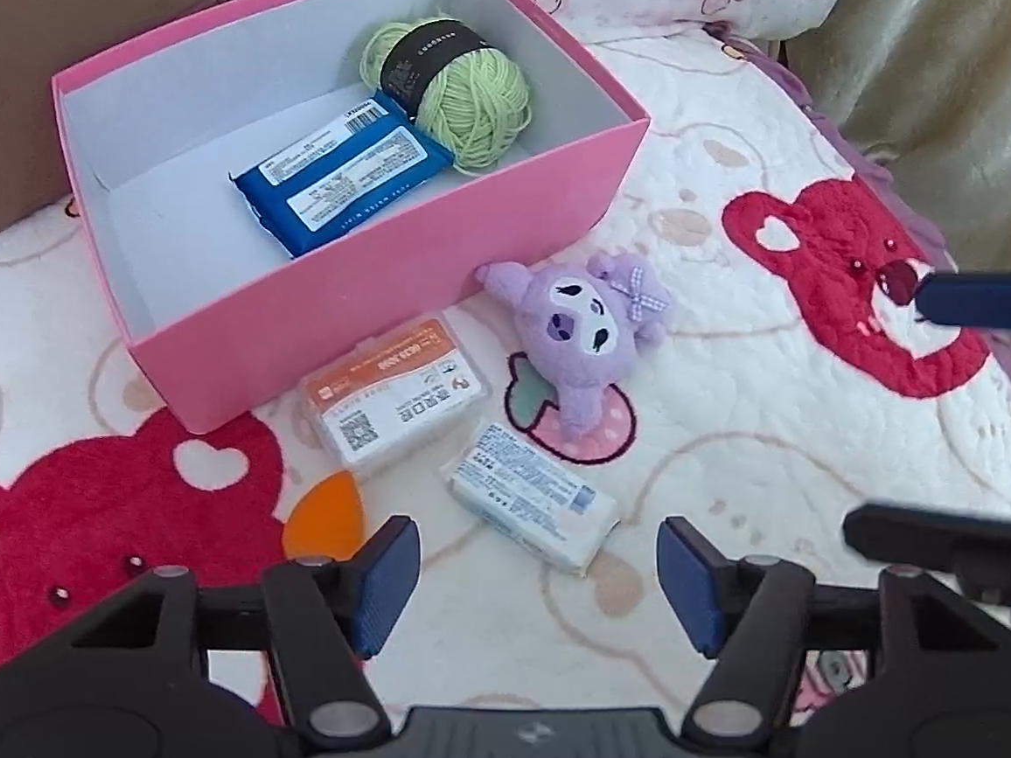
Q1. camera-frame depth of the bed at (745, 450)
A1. 37.3 cm

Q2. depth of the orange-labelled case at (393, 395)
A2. 32.3 cm

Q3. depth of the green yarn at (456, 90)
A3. 37.0 cm

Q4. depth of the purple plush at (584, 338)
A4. 35.0 cm

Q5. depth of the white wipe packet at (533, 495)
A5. 32.2 cm

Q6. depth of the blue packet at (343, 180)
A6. 37.2 cm

